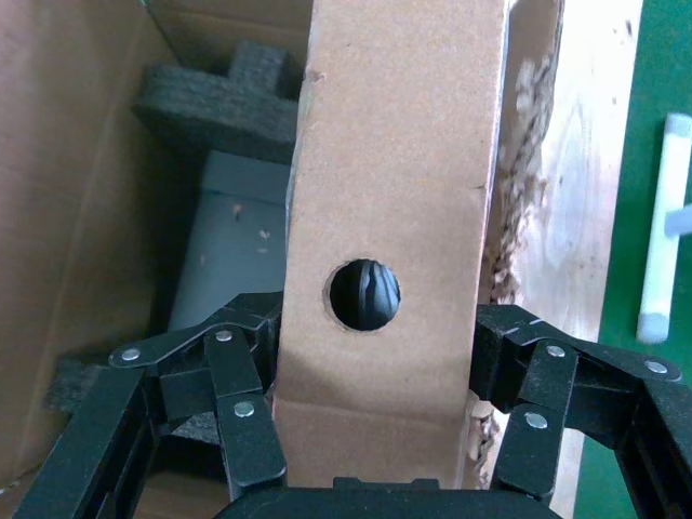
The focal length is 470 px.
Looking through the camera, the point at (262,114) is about 0.401 metres away.
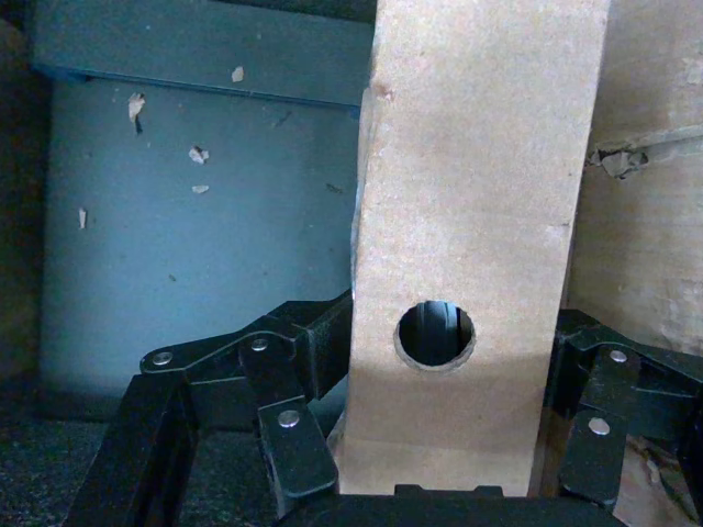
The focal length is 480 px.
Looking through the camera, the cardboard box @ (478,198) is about 0.114 metres away.
